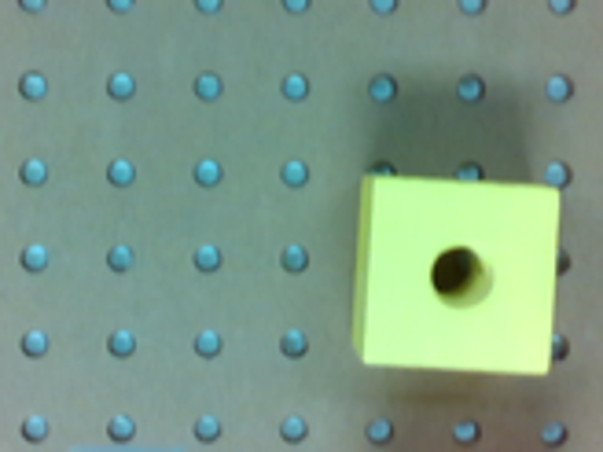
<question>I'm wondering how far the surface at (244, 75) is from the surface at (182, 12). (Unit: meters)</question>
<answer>0.026 m</answer>
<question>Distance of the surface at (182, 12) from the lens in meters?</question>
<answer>0.323 m</answer>
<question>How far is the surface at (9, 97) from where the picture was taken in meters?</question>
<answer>0.322 m</answer>
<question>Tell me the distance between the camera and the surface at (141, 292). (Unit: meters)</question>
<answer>0.328 m</answer>
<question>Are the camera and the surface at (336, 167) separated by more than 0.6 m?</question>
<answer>no</answer>
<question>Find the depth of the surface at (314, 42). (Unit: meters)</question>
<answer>0.326 m</answer>
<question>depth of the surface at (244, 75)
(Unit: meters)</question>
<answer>0.325 m</answer>
